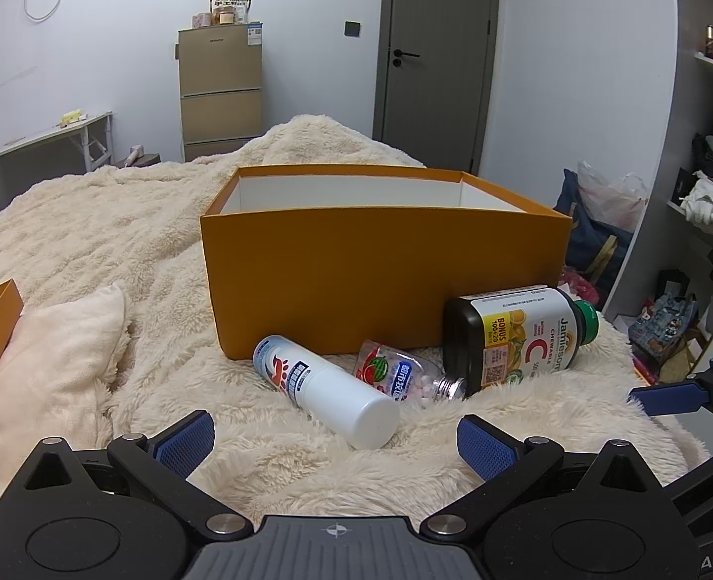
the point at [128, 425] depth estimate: 23 centimetres.
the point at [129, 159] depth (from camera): 155 centimetres.
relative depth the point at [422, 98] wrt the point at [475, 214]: 184 centimetres.
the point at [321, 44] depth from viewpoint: 178 centimetres.
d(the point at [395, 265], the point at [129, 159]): 187 centimetres.
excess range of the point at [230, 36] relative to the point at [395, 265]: 108 centimetres.
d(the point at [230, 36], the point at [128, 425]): 171 centimetres.
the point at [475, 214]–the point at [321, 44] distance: 207 centimetres.
